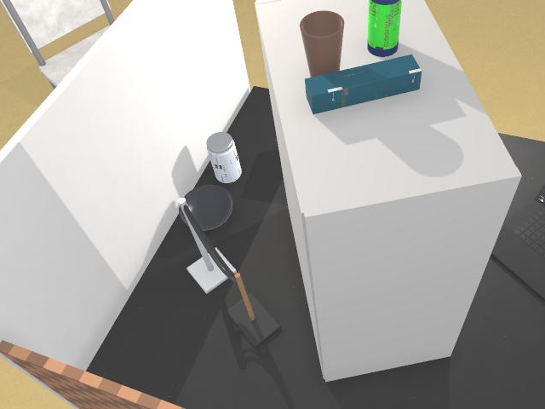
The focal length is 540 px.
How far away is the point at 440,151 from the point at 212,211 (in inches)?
36.86

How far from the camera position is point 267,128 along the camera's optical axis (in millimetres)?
1782

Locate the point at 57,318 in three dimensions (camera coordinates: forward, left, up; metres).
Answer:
(1.249, 0.484, -0.256)

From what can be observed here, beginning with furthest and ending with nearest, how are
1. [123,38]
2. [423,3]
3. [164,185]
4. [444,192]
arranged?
1. [164,185]
2. [123,38]
3. [423,3]
4. [444,192]

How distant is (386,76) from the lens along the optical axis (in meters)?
0.82

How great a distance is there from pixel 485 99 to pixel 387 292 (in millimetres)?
2098

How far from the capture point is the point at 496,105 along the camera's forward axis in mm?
2683

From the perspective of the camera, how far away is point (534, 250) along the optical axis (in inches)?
54.65

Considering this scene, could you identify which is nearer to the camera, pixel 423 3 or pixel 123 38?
pixel 423 3

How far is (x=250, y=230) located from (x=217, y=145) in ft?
0.85

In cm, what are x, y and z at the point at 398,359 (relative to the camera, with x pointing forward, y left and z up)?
(122.3, -28.6, -35.3)

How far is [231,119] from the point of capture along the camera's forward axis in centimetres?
186.1

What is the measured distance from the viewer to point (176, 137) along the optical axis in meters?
1.55

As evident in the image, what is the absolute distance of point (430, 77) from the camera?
86.0 centimetres

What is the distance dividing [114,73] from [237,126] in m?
0.62

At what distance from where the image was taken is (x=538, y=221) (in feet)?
4.71

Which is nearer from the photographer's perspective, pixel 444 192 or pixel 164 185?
pixel 444 192

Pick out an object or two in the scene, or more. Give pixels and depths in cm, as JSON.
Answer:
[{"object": "box", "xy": [363, 83], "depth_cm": 81.3}, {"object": "cup", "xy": [323, 48], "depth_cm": 80.7}, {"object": "jar", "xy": [224, 157], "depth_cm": 156.2}, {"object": "bowl", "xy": [209, 205], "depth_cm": 161.5}]
